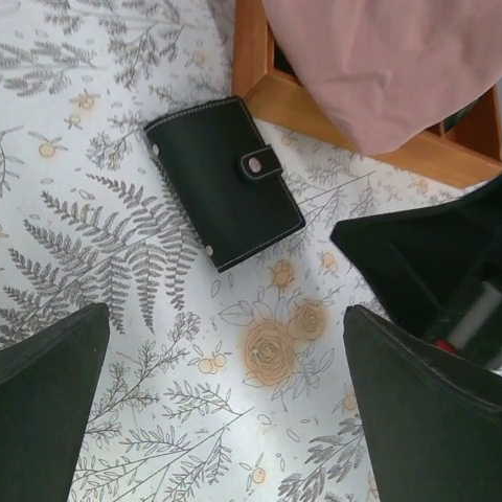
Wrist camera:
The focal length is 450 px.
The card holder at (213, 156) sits 16.6 centimeters from the gripper's fingertips.
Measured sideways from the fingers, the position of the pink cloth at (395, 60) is 10.4 centimeters right.
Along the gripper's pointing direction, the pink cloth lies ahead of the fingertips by 19.3 centimeters.
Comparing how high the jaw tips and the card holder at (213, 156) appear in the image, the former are lower.
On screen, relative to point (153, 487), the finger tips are higher.
